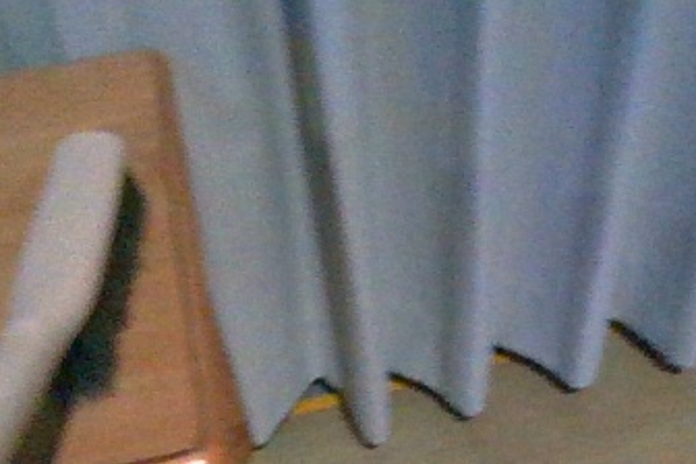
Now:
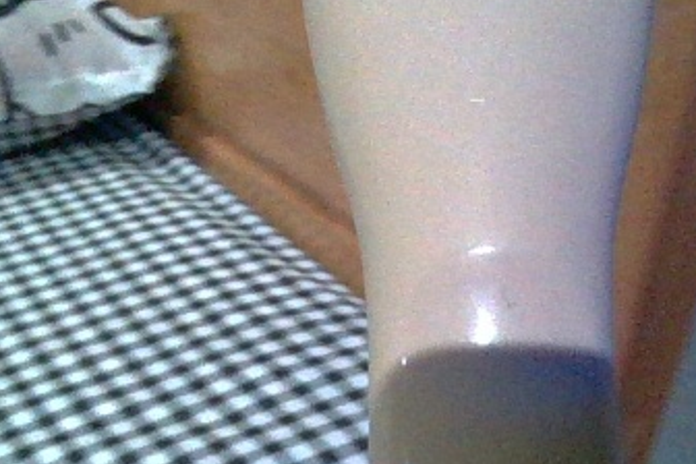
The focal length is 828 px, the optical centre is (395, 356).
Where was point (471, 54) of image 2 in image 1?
moved
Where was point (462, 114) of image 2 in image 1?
moved
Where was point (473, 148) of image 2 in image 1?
moved
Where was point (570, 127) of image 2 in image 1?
moved
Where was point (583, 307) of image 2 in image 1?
moved
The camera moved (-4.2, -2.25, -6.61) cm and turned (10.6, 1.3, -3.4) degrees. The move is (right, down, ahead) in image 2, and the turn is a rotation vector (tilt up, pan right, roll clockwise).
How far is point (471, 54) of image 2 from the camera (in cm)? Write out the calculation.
In image 1: it moved, so can't triangulate
Depth: about 8.4 cm
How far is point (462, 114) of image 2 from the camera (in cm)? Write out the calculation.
In image 1: it moved, so can't triangulate
Depth: about 8.3 cm
